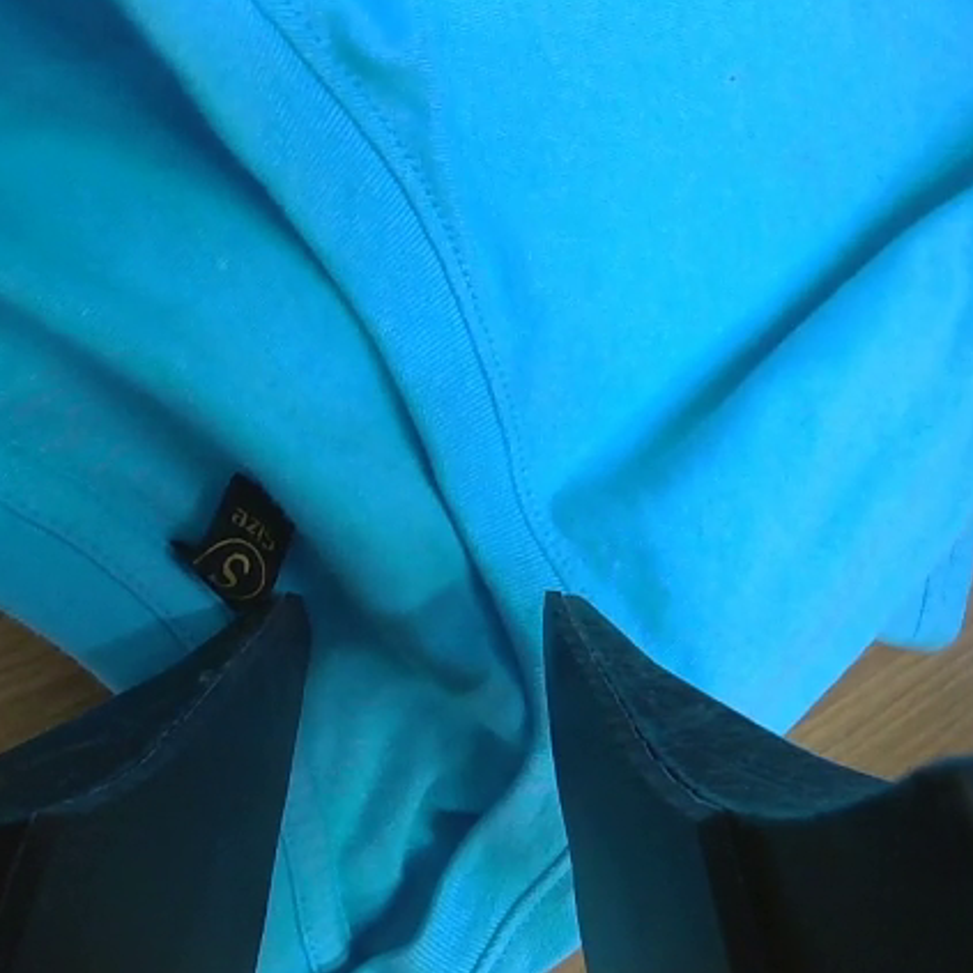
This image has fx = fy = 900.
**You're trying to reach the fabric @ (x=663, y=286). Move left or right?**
right

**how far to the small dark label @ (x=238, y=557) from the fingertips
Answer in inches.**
1.3

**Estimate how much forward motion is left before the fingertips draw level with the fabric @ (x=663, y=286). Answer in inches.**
2.4

